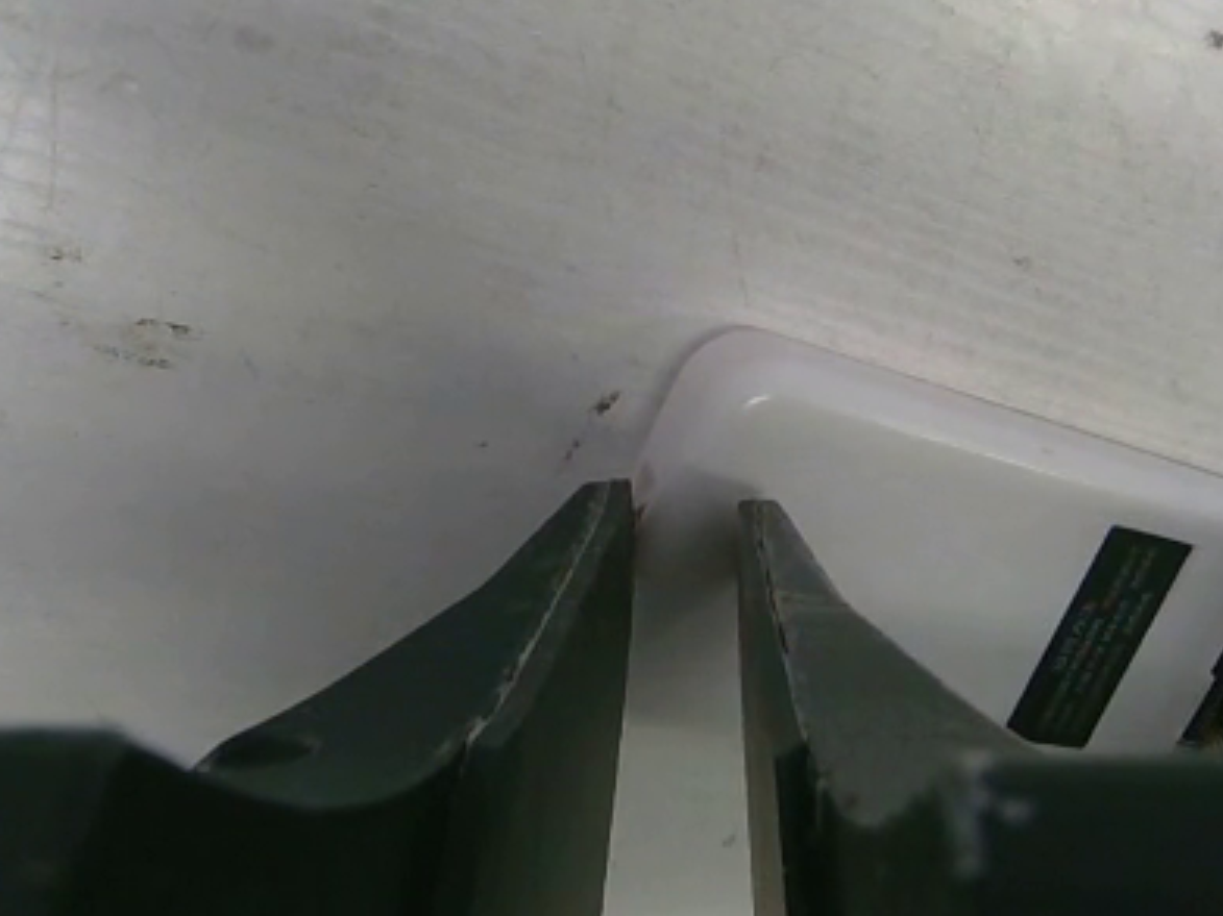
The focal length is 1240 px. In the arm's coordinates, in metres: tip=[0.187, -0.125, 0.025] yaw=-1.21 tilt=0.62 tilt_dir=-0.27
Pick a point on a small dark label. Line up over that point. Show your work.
Small dark label: at (1127, 583)
Where the gripper would land: (666, 501)
Gap right in the picture ≈ 0.068 m
Gap up in the picture ≈ -0.024 m
Picture right, in the arm's axes = (cos(yaw), sin(yaw)) = (cos(-1.21), sin(-1.21)) = (0.353, -0.936)
Picture up, in the arm's axes = (-sin(yaw), cos(yaw)) = (0.936, 0.353)
Move = gap right × picture right + gap up × picture up = 0.068 × (0.353, -0.936) + (-0.024) × (0.936, 0.353) = (0.002, -0.072) m
Goal = tip + move = (0.187, -0.125) + (0.002, -0.072) = (0.189, -0.197) m
Length of the move = √(0.002² + (-0.072)²) = 0.072 m
Lined up already (within 0.02 m)? 0.072 ≥ 0.02, so no
